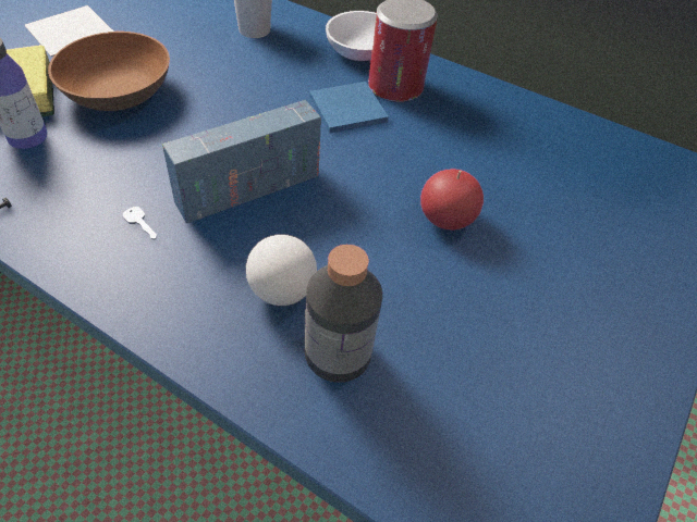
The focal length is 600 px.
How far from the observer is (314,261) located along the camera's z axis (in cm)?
55.8

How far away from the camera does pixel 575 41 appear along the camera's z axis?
910 millimetres

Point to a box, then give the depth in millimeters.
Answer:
(243, 160), 618 millimeters

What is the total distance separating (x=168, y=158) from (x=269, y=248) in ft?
0.491

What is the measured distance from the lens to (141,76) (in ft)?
2.602

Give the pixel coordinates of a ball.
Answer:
(280, 270)

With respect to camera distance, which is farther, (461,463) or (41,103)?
(41,103)

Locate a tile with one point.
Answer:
[347,107]

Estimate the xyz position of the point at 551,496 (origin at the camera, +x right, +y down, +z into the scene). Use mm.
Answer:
(159, 185, 485)

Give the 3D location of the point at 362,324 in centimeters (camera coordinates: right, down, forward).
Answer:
(1.0, 4.9, 46.8)

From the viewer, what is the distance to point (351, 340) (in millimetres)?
481

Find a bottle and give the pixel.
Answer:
[9, 94]

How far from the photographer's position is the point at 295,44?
2.870 ft

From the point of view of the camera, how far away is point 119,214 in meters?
0.640

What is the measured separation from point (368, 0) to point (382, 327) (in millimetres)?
700

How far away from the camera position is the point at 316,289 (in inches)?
18.40

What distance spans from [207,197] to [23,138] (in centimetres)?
25.2

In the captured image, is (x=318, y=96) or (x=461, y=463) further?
(x=318, y=96)

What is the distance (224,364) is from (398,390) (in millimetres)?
156

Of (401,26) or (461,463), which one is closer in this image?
(461,463)

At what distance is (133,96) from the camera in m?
0.710
